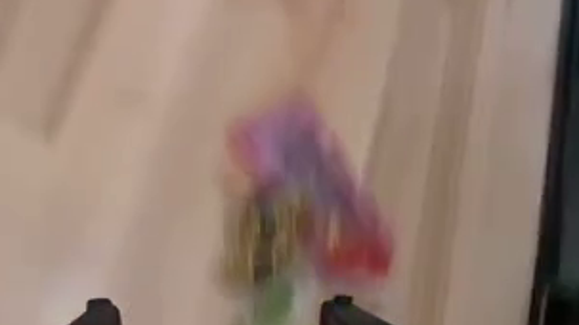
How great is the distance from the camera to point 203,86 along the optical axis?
1.168 feet

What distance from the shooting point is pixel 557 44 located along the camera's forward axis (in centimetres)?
53.0

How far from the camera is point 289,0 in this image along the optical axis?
0.408 m

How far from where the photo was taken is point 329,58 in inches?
16.16

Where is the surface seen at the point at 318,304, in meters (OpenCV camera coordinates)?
(0.015, 0.079, 0.349)

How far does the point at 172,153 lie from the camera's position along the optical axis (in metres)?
0.333

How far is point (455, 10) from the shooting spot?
48.5 centimetres

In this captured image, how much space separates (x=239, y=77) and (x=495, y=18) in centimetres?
22.8

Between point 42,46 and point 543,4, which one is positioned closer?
point 42,46

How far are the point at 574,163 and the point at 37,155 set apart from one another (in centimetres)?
38.0

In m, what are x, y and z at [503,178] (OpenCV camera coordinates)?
(0.141, 0.012, 0.455)

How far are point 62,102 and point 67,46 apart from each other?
0.032 m

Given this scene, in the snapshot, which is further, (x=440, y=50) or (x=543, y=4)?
(x=543, y=4)

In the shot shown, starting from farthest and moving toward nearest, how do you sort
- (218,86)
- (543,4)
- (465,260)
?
(543,4)
(465,260)
(218,86)

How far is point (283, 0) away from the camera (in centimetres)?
40.6

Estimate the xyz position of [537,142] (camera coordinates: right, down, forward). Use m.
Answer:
(0.172, -0.013, 0.484)

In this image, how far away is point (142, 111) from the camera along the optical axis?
331 mm

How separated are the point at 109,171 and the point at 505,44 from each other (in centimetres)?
32.2

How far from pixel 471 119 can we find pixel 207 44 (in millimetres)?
196

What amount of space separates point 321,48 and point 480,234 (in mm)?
158

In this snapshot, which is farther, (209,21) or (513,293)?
(513,293)

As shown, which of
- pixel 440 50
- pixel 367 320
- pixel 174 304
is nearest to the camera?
pixel 367 320

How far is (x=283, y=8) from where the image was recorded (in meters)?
0.404
